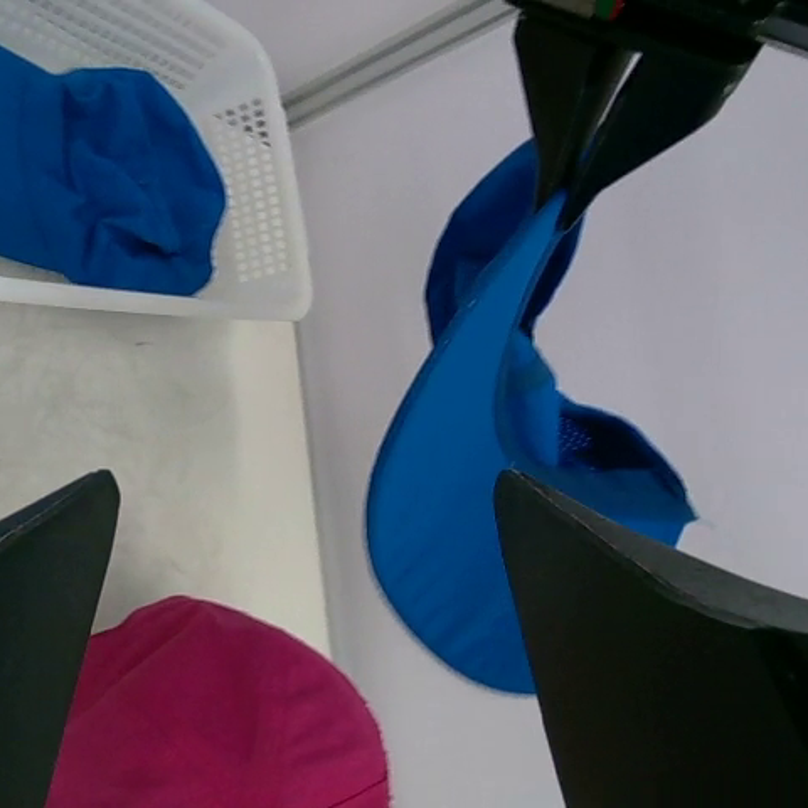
Operator: Consider two claims. First: the blue hat at 79,175 is farther from the lens than the pink hat at 202,707. Second: the pink hat at 202,707 is farther from the lens than the blue hat at 79,175. Which one is correct, the first claim or the second claim?
a) the second claim b) the first claim
Robot: b
Operator: Would a gripper entering from the left border of the photo reach the blue hat at 79,175 sooner than one entering from the right border?
a) yes b) no
Robot: a
Operator: If the robot finishes with the blue hat at 79,175 and moves on to the pink hat at 202,707, is its sideways motion in the image to the left or right?
a) right b) left
Robot: a
Operator: Which side edge, right or left, would the pink hat at 202,707 leave the frame through if it took the shortest horizontal path out?
a) left b) right
Robot: a
